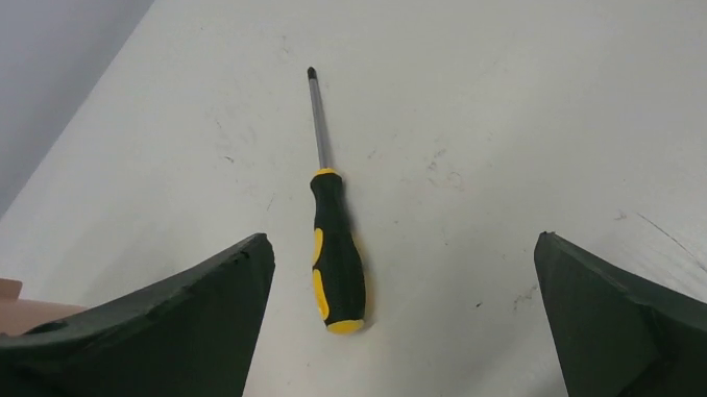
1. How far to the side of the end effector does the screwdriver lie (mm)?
Left: 38 millimeters.
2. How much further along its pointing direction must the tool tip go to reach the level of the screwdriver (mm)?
Roughly 41 millimeters.
